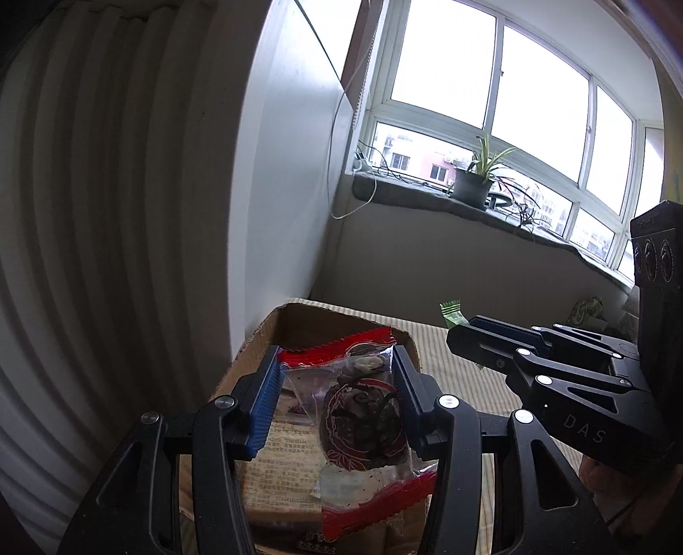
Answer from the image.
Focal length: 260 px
| closer: point x=148, y=208 or point x=447, y=106 | Point x=148, y=208. |
| range to the potted plant at x=474, y=184 | 73 centimeters. |
| closer one (point x=450, y=312, point x=453, y=368) | Point x=450, y=312. |
